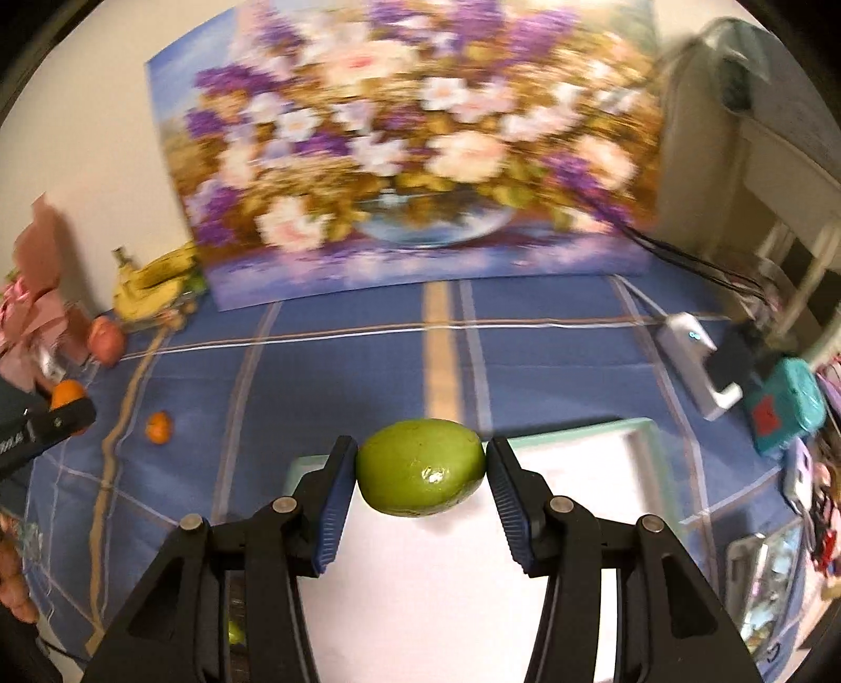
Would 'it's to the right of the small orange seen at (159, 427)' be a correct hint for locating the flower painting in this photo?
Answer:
yes
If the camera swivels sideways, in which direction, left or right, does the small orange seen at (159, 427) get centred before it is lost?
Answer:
left
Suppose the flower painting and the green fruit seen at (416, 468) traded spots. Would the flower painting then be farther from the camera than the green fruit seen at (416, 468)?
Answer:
no
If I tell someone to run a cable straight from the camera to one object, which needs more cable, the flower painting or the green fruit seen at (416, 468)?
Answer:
the flower painting
